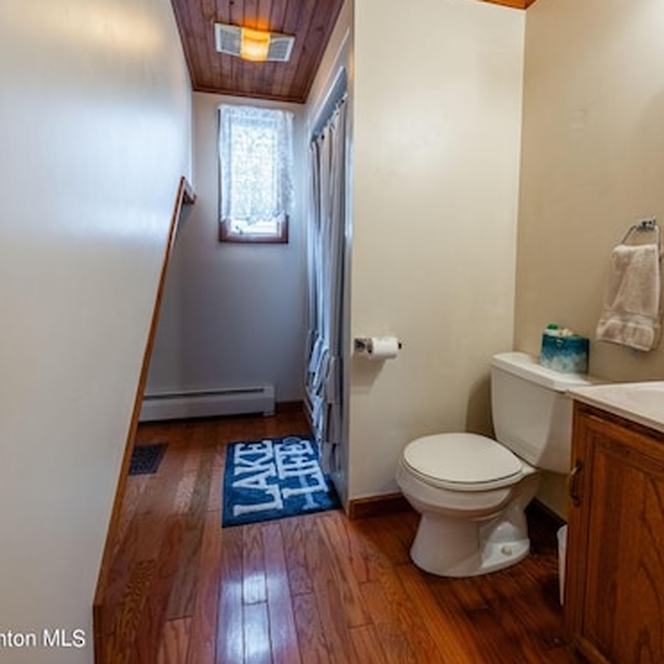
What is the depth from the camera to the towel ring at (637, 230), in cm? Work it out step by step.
Edge pixels: (619, 241), (661, 241)
Actual size across the view ≈ 13.7 cm
Size in pixels = 661 - 619 = 42 px
Focal length ≈ 400 px
Depth = focal length · actual size / size in pixels = 400 · 13.7 / 42 = 130.5 cm
